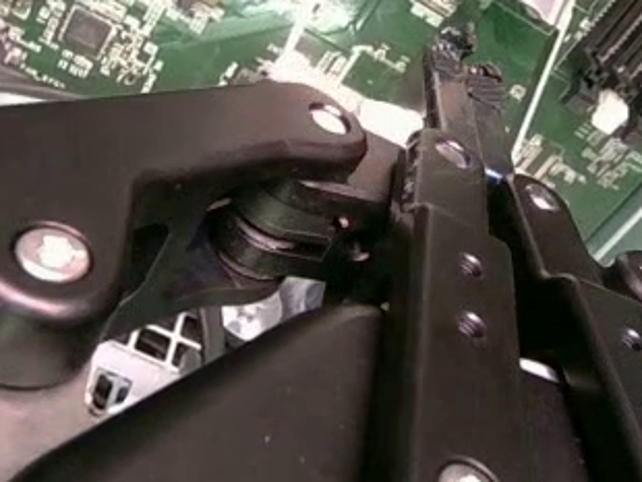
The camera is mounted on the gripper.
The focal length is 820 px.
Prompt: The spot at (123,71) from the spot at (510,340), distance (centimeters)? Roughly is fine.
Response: 17

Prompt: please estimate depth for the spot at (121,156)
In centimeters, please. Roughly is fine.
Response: 9

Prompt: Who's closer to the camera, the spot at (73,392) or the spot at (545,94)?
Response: spot at (73,392)

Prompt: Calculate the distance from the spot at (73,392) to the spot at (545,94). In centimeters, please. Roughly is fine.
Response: 18

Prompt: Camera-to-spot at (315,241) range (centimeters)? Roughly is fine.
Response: 12

